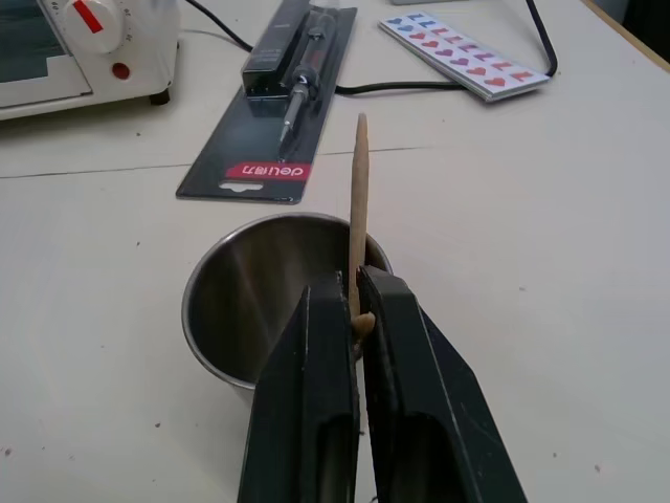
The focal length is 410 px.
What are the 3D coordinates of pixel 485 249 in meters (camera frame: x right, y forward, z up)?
(0.088, 0.231, 0.000)

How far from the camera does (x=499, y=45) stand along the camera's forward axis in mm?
403

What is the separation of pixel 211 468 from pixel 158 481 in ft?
0.07

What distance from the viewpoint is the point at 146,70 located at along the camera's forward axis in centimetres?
33.8

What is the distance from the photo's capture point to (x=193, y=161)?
0.33 meters

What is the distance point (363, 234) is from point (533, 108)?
0.28 meters

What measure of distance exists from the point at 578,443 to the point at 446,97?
0.29m

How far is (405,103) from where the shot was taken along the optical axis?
14.11 inches

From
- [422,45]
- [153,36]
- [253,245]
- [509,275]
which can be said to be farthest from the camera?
[422,45]

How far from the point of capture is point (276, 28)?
1.417 feet

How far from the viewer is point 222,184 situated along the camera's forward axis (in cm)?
30.4

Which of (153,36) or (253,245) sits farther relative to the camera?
(153,36)

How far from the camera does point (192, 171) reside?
0.32 metres

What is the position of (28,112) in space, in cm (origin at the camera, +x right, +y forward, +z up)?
(-25.7, 35.0, 11.8)

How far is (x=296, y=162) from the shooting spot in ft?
1.02

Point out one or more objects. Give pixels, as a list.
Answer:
- wooden skewer (358, 199)

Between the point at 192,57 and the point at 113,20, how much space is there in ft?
0.58

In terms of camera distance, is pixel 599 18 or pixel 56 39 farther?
pixel 599 18
